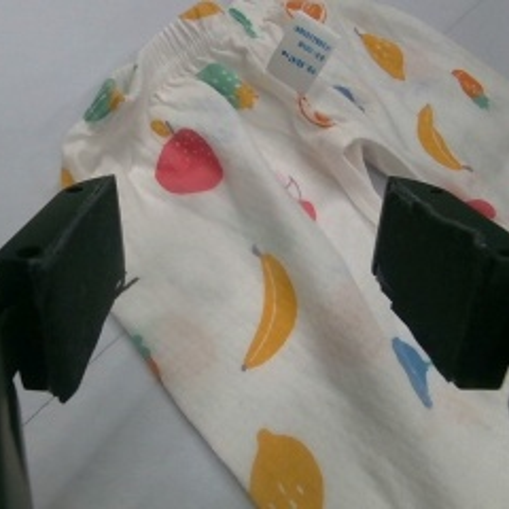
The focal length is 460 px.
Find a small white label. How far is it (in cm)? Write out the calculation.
Pixel: (300, 58)
Edge pixels: (281, 43), (323, 64)
Apparent size = √((323 − 281)² + (64 − 43)²) = 47 px
Actual size ≈ 1.9 cm
Depth = focal length × actual size / apparent size = 460 × 1.9 / 47 = 18.6 cm
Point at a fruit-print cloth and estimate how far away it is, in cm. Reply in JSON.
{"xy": [302, 380], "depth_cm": 16.6}
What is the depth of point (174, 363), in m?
0.157
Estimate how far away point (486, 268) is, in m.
0.077
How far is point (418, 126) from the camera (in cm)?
25.0
